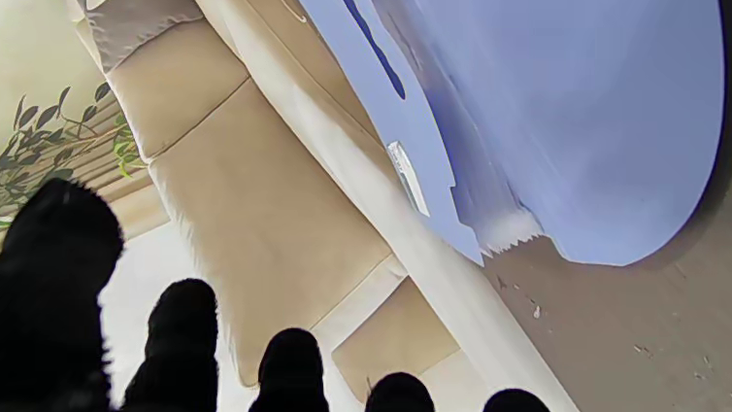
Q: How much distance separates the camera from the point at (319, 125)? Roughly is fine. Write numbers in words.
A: seventy-four centimetres
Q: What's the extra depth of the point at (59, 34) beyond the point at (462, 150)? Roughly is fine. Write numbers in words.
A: fifty-seven centimetres
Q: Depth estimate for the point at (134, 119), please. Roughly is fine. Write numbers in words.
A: seventy-nine centimetres
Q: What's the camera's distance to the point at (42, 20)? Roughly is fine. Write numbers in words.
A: ninety-three centimetres
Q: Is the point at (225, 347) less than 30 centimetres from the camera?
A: no
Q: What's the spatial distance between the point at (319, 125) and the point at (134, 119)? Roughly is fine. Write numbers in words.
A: thirty-one centimetres
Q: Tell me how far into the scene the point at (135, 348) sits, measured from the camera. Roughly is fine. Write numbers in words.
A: fifty-eight centimetres
